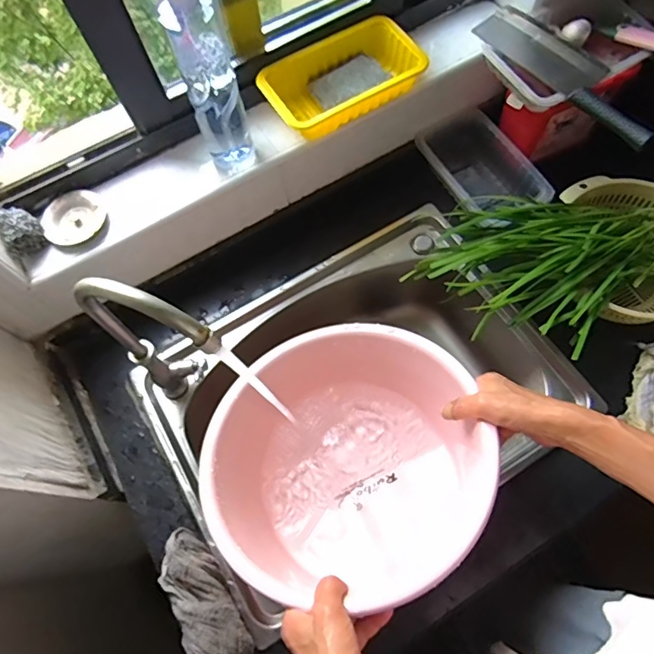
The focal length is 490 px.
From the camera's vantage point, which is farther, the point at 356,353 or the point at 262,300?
the point at 262,300

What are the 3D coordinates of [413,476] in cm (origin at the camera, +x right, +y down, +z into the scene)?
(11.6, 20.2, 66.4)

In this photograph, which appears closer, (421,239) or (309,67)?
(309,67)

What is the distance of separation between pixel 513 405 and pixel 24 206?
2.104 ft

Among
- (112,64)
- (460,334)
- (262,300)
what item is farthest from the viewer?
(460,334)

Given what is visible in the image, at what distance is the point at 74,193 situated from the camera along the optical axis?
0.657 meters

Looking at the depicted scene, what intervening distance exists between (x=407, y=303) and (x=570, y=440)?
45.2 centimetres

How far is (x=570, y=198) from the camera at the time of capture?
0.742m

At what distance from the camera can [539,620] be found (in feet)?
2.053

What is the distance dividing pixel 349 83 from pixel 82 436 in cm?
61.4

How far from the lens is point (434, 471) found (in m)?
0.657

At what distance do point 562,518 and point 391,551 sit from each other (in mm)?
226

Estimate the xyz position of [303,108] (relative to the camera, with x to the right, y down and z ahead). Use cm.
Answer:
(-3.3, -31.5, 71.0)

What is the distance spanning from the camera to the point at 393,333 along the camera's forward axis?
0.658 metres

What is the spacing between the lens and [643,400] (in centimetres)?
65.1

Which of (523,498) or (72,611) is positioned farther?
(72,611)

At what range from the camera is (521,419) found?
0.522 metres

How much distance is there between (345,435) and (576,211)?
468 mm

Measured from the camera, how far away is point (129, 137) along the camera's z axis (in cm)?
67.4

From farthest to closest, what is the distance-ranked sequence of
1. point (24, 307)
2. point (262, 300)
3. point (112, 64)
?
point (262, 300)
point (24, 307)
point (112, 64)

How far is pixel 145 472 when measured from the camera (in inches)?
26.74

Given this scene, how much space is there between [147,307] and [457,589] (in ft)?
1.639

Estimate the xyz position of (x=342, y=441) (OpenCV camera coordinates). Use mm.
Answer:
(23, 167, 715)
